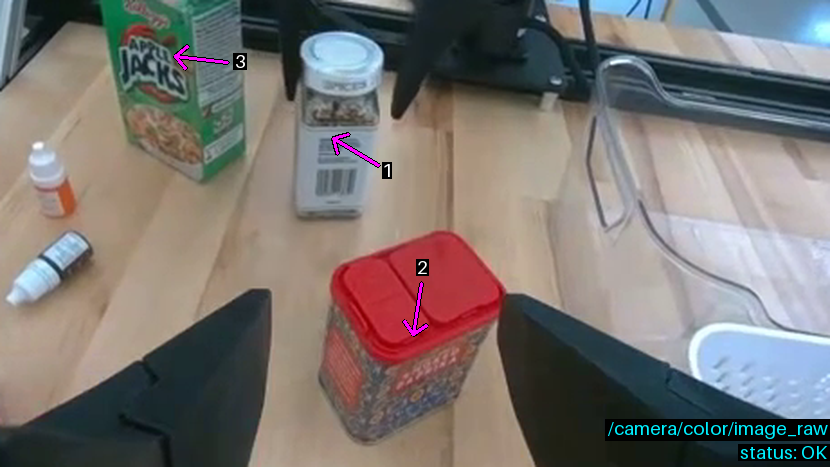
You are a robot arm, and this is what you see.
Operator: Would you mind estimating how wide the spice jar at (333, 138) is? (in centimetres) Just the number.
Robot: 4.5
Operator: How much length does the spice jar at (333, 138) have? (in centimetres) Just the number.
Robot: 11.1
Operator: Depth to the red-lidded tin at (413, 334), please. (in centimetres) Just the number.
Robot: 22.0
